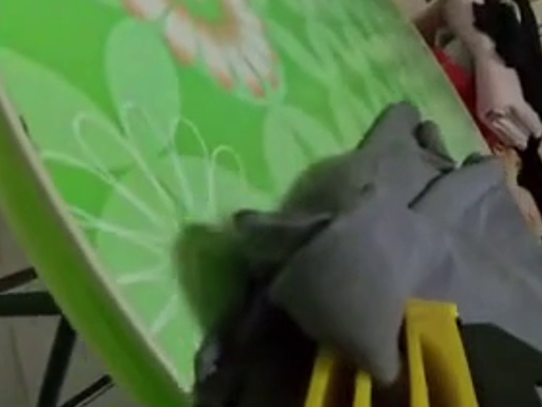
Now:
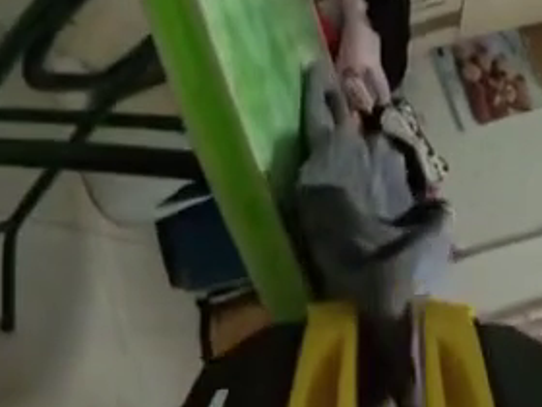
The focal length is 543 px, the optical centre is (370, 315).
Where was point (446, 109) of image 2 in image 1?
out of view
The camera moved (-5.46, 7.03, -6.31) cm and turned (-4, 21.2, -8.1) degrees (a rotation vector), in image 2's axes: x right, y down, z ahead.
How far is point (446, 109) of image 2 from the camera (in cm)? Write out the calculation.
In image 1: out of view, so can't triangulate
Depth ≈ 282.3 cm
